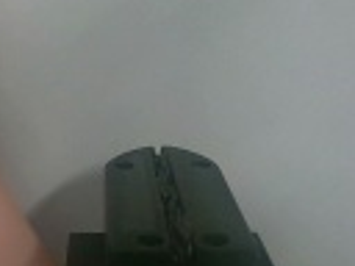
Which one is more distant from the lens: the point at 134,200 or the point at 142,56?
the point at 142,56
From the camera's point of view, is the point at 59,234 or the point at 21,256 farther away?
the point at 59,234
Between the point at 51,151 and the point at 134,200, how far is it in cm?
3.6 cm
